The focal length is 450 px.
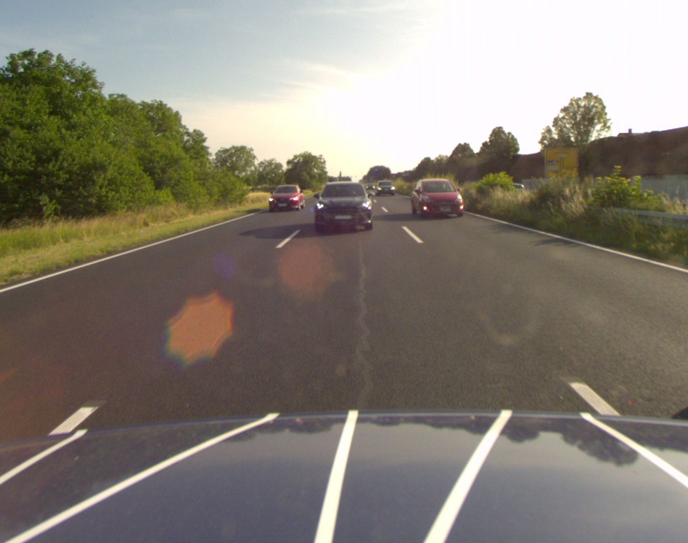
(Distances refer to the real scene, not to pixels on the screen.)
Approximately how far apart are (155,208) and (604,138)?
156ft

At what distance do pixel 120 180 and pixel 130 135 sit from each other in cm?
1185

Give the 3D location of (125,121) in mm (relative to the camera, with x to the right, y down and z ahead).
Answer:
(-16996, -11700, 34101)

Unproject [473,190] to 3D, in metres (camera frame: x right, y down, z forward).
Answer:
(6.85, -4.27, 23.31)

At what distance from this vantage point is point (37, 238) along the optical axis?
15.5 m

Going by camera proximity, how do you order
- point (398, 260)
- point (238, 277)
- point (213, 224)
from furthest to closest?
point (213, 224), point (398, 260), point (238, 277)

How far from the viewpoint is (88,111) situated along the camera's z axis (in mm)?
28038

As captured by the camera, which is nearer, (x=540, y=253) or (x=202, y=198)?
(x=540, y=253)

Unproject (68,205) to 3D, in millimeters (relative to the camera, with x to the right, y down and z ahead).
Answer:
(-13851, -3397, 22930)

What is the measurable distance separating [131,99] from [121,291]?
1689 inches

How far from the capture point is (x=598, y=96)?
1860 inches

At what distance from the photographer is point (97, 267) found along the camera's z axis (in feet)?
33.0

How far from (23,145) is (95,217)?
5.75 metres

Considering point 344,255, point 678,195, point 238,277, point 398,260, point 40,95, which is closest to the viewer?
point 678,195

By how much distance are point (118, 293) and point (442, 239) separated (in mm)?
8031

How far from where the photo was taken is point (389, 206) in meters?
28.1

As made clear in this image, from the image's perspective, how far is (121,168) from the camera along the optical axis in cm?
2519

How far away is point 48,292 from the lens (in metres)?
7.87

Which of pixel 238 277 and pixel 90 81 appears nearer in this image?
pixel 238 277

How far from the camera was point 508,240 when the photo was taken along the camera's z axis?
1175 cm

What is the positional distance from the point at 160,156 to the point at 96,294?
87.4 feet

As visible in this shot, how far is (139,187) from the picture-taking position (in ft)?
85.6

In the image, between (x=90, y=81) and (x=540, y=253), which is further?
(x=90, y=81)
